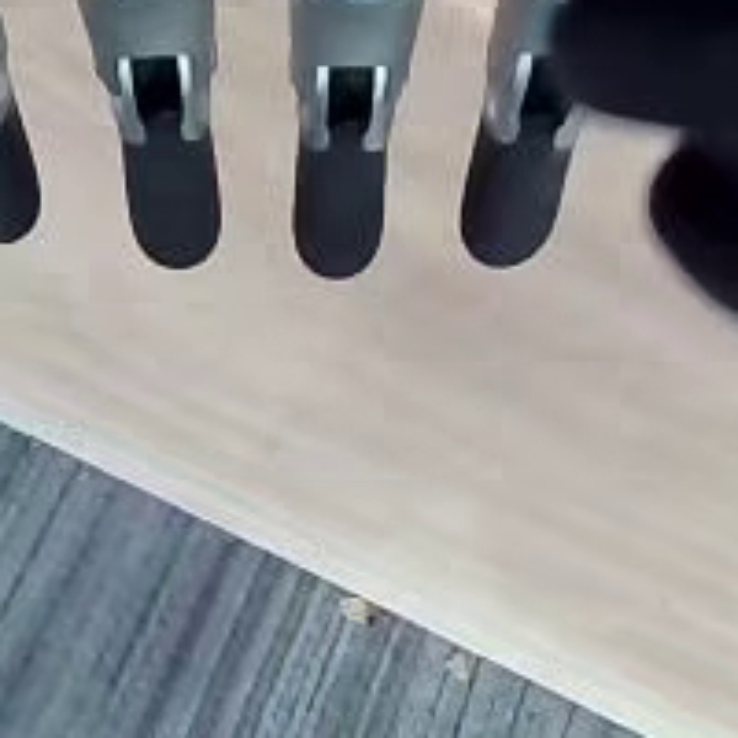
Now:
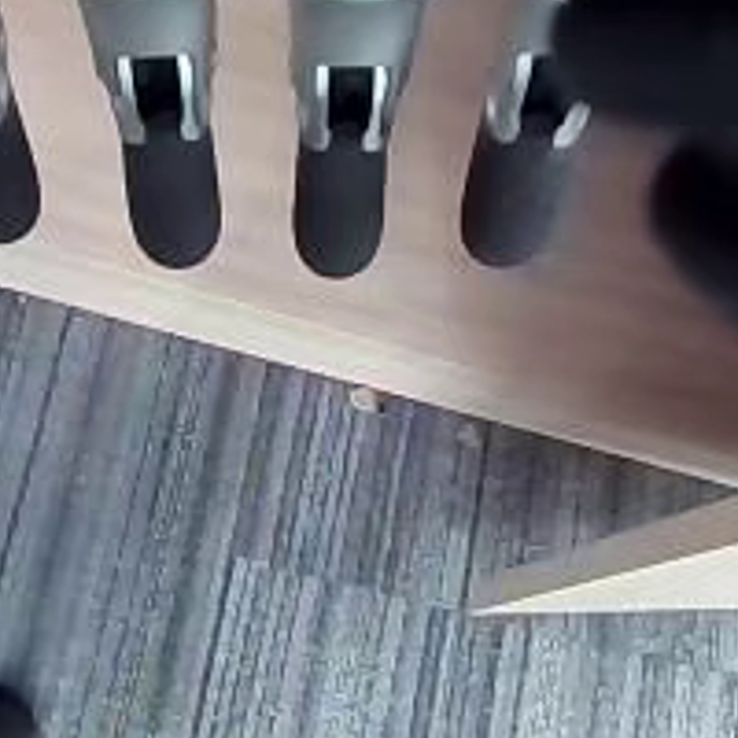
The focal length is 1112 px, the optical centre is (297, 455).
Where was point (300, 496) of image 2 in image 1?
[269, 697]
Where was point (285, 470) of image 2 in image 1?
[259, 667]
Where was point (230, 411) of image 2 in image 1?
[216, 595]
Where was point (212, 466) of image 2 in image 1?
[185, 649]
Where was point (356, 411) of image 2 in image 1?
[343, 620]
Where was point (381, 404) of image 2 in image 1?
[371, 617]
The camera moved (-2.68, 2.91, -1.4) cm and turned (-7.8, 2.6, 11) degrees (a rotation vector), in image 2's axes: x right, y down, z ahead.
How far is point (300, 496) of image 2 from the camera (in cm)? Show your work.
Same point in image 1: (269, 697)
Lens distortion: small
Without the rotation = (269, 697) rotated by (7.8, -2.6, -11) degrees = (251, 549)
Shift in y = 549 - 496 = 53 px
Pixels from centre = 549 - 455 = 94 px
Depth = (focal length × move down - pixels from centre × move ahead) / shift = (1112 × 2.91 - 94 × (-1.4)) / 53 = (3235.92 - (-131.6)) / 53 = 3367.52 / 53 = 63.5 cm
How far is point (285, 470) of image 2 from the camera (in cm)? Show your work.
Same point in image 1: (259, 667)
Lens distortion: small
Without the rotation = (259, 667) rotated by (7.8, -2.6, -11) degrees = (236, 522)
Shift in y = 522 - 470 = 52 px
Pixels from centre = 522 - 455 = 67 px
Depth = (focal length × move down - pixels from centre × move ahead) / shift = (1112 × 2.91 - 67 × (-1.4)) / 52 = (3235.92 - (-93.8)) / 52 = 3329.72 / 52 = 64.0 cm
